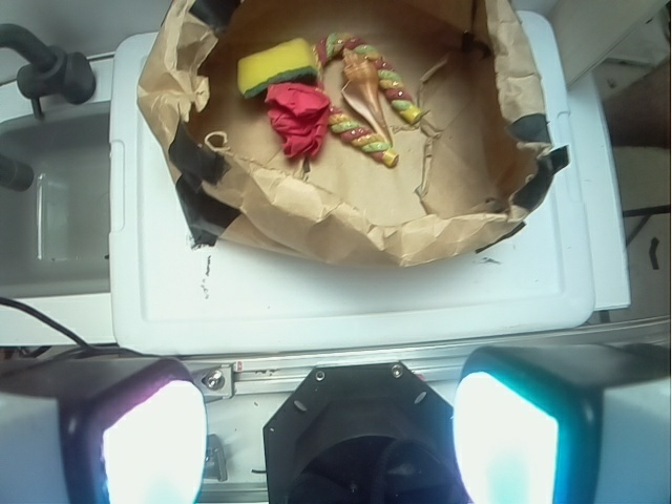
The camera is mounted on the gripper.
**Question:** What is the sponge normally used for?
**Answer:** Scrubbing and washing dishes

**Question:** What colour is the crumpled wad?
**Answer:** The crumpled wad is pinkish red.

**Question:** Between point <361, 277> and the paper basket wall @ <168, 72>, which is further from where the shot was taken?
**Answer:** Point <361, 277>

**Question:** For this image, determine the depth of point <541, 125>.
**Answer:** Around 18.8 cm

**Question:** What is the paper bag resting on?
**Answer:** It is resting on a white plastic surface that looks like a lid.

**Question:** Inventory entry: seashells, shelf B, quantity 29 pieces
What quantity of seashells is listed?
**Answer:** 29 pieces

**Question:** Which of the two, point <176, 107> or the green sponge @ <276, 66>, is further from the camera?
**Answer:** The green sponge @ <276, 66>

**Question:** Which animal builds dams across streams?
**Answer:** Beavers build dams across streams.

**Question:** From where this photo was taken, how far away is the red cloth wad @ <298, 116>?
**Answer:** Around 25.0 cm

